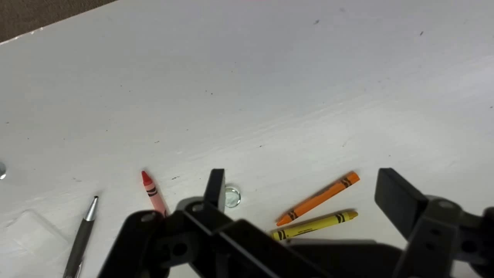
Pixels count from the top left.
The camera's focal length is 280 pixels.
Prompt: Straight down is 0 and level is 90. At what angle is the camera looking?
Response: ~17°.

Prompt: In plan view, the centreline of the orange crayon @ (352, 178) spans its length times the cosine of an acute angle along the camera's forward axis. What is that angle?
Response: ~60°.

